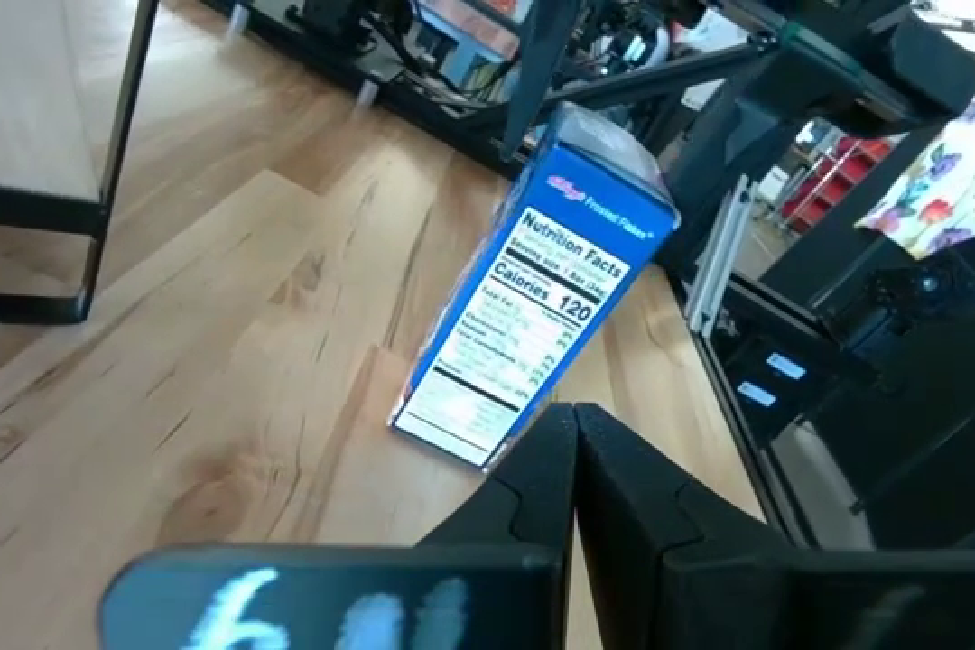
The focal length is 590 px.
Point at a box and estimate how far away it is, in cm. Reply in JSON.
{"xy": [587, 217], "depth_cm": 17.0}
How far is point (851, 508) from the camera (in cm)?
242.5
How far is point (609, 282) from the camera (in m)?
0.18
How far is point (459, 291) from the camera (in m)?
0.19
